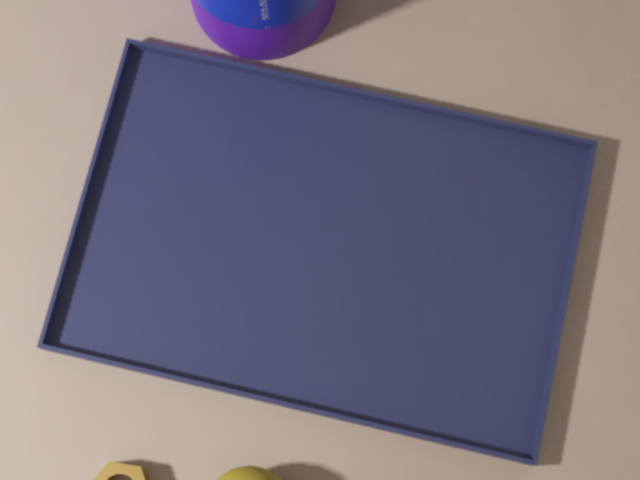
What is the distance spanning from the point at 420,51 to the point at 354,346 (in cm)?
15.6

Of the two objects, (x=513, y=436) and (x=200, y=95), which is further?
(x=200, y=95)

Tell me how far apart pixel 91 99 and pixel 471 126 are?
192 mm

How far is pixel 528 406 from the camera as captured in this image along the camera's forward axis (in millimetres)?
518

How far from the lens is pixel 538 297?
1.736 ft

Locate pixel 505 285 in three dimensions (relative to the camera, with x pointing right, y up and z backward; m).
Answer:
(0.090, -0.022, -0.530)

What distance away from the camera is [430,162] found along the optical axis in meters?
0.544

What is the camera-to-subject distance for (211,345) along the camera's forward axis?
52.5 cm

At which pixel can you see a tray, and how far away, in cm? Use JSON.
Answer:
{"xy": [325, 250], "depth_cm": 53.5}

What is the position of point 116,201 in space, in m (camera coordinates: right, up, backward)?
(-0.101, 0.019, -0.541)

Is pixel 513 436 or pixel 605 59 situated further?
pixel 605 59

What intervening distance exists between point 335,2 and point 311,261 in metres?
0.136

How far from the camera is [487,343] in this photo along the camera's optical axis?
524 millimetres

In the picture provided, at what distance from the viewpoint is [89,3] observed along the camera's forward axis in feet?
1.861

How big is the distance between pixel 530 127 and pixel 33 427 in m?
0.281

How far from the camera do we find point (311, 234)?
0.537 m

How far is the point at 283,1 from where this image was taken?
49.6 cm

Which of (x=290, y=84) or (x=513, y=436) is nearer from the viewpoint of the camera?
(x=513, y=436)
